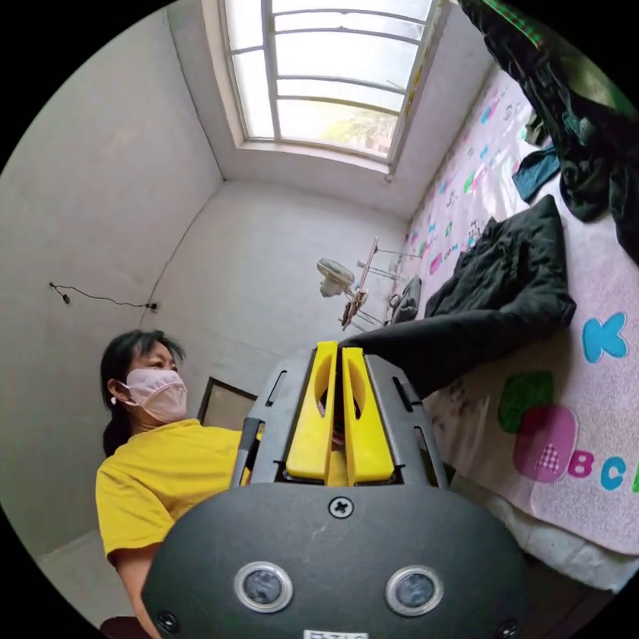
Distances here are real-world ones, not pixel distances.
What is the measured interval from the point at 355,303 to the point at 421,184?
1.682 m

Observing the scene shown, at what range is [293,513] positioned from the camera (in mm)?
37

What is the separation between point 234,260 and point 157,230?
1056 mm

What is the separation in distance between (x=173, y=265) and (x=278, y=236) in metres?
1.445

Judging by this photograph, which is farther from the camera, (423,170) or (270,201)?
(270,201)

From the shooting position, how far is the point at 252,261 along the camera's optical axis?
2354 millimetres

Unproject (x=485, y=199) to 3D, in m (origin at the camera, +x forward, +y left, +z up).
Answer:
(0.704, -0.730, 0.566)

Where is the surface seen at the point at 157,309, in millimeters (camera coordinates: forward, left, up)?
(2267, 2053, 172)

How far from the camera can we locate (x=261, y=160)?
2.300m

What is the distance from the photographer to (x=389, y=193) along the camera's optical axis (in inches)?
87.57

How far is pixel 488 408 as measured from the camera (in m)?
0.382

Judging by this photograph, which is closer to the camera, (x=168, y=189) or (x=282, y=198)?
(x=168, y=189)

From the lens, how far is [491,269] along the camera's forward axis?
43.7 centimetres

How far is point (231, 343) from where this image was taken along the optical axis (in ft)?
6.987

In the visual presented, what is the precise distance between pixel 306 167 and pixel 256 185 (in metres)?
0.827

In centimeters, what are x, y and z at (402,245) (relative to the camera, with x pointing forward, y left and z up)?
(240.8, -98.7, 91.9)

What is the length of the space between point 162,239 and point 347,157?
2.359 m

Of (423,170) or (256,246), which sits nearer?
(423,170)

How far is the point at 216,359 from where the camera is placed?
2097 mm

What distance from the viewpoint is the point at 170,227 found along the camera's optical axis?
2.176 metres

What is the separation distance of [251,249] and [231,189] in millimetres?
1198
